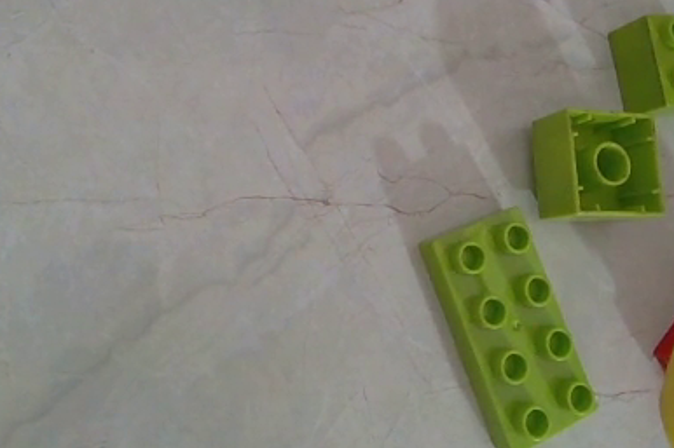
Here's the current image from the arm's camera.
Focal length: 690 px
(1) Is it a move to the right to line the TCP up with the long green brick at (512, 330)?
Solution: yes
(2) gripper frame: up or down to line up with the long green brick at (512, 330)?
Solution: down
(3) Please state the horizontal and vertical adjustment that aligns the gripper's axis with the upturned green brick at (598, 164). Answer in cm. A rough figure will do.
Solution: right: 9 cm, down: 3 cm
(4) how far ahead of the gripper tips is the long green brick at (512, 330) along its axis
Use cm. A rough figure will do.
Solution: approximately 8 cm
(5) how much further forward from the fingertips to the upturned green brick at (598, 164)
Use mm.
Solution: approximately 116 mm
